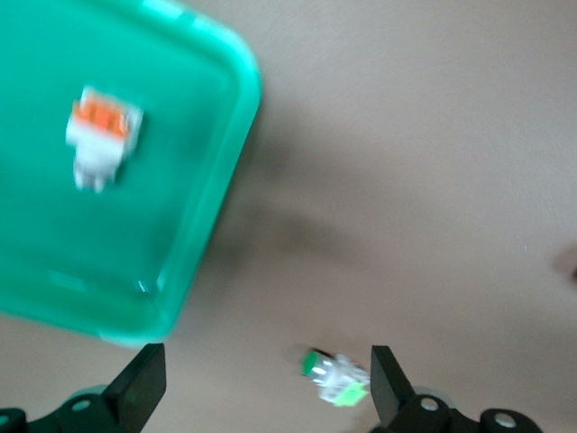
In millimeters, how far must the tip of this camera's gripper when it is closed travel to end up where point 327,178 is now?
162

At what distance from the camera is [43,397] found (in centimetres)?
37.1

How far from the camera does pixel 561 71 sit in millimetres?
264

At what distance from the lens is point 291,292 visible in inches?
13.13

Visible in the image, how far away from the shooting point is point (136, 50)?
235 millimetres

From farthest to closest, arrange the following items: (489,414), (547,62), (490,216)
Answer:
(490,216) > (547,62) > (489,414)

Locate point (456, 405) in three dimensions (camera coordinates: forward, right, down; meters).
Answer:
(0.420, 0.200, 0.224)

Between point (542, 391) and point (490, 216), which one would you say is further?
point (542, 391)

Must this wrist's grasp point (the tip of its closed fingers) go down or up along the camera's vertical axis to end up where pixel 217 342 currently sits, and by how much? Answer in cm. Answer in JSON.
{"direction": "down", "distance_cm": 6.2}

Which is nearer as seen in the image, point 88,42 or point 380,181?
point 88,42

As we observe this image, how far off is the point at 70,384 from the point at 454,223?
0.421 m

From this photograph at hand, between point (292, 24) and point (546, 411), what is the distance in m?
0.534

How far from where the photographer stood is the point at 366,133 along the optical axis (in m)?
0.274

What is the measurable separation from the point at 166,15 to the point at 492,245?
32.8 centimetres

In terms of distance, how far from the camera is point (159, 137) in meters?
0.262

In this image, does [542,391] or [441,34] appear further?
[542,391]

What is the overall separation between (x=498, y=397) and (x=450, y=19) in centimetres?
42.1

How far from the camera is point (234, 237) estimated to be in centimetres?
30.4

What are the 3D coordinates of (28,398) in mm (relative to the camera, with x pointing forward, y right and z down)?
(370, -280, 189)

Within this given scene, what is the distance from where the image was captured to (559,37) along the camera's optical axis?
0.831 feet

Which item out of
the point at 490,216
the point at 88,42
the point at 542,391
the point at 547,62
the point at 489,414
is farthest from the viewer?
the point at 542,391

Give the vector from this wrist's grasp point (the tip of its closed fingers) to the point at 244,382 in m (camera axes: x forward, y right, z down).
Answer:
(0.217, -0.041, 0.115)

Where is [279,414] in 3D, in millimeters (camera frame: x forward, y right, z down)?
(409, -13, 229)

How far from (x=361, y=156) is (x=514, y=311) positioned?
24.4cm

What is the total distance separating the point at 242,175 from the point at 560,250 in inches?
12.20

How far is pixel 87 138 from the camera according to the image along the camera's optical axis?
0.240m

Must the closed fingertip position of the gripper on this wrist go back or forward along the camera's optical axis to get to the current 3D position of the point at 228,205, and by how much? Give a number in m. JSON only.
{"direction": "forward", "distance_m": 0.127}
